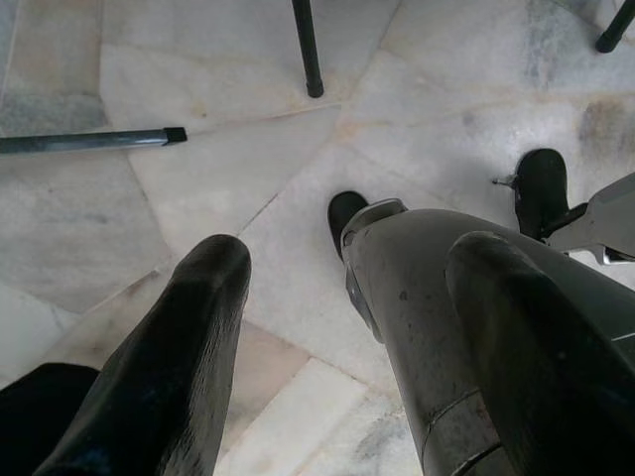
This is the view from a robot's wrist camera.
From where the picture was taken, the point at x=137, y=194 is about 23 inches away.
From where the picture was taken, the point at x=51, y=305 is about 24 inches away.
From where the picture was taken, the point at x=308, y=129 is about 23 inches away.
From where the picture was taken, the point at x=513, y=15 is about 22 inches away.
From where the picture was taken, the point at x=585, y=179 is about 23 inches away.
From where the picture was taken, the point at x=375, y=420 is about 25 inches away.
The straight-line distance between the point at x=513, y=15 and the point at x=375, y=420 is 25 inches.
